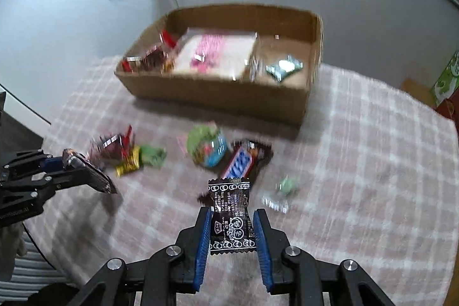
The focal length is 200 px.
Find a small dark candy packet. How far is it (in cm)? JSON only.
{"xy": [231, 226], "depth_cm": 11.7}
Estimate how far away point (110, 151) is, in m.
0.210
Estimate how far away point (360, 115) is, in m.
0.195
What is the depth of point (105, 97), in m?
0.297
